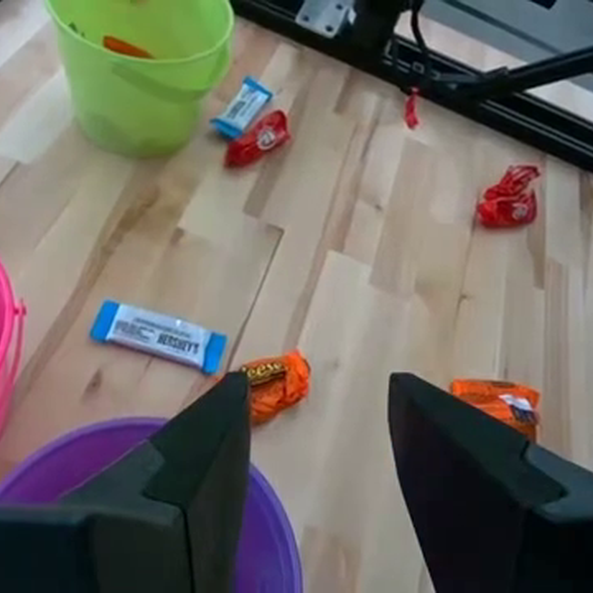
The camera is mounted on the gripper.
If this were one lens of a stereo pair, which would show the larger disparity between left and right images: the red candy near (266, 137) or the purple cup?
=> The purple cup.
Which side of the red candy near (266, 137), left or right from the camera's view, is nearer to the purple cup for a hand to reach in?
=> Left.
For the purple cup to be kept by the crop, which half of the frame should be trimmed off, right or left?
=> Right.
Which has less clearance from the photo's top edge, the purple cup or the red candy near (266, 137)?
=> The red candy.
